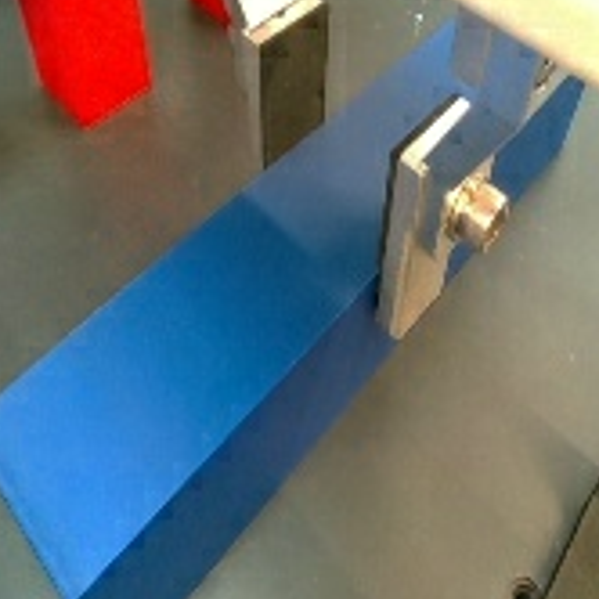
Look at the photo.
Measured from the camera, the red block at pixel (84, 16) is 190 millimetres away.
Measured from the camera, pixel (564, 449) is 150 millimetres away.
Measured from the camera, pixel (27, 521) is 110 millimetres away.
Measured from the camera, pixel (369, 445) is 149 millimetres away.
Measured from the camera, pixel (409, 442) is 149 millimetres away.
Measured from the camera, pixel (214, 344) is 133 millimetres away.
